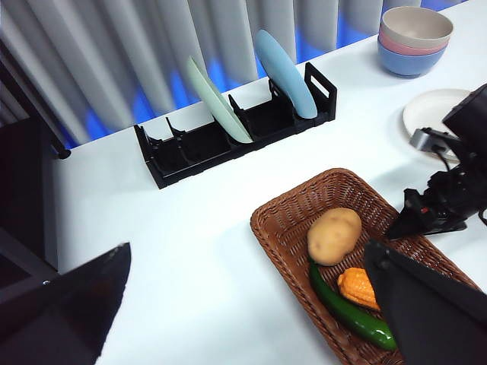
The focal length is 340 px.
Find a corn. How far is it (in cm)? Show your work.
Pixel: (358, 287)
Opposite edges: (348, 269), (362, 306)
Size in the image = √((362 − 348)² + (306 − 269)²) = 40 px
Real size ≈ 5.1 cm
Distance from the camera = focal length × real size ÷ size in the image = 340 × 5.1 ÷ 40 = 43.3 cm
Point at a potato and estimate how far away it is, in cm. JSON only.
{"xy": [334, 235], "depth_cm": 51.4}
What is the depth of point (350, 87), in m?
0.844
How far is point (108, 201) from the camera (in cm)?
70.3
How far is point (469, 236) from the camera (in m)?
0.560
